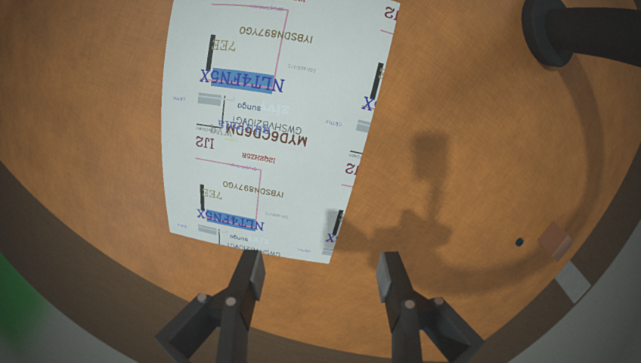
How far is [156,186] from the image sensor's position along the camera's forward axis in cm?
25.5

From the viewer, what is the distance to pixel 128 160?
239 millimetres

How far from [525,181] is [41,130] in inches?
27.87

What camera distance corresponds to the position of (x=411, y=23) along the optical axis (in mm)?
187

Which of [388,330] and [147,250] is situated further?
[388,330]

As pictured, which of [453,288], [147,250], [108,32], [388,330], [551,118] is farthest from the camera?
[388,330]

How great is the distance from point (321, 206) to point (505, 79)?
0.247 m

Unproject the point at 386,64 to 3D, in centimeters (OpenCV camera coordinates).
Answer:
(5.9, -10.5, 20.5)

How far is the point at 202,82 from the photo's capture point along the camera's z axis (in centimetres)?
20.8

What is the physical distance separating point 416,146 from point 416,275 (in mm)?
191

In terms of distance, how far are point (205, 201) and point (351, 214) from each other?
165 millimetres

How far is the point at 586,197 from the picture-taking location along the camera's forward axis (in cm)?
27.7

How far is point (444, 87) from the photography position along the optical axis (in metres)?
0.213

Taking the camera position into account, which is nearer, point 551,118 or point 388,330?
point 551,118

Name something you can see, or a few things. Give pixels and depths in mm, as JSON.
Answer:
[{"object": "block", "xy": [555, 241], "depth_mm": 273}, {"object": "nut", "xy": [519, 242], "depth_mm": 298}]

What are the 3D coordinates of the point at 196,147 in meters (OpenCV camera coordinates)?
(-0.126, -0.035, 0.236)

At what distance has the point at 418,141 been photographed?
23.7 centimetres

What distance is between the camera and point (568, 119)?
0.719 feet
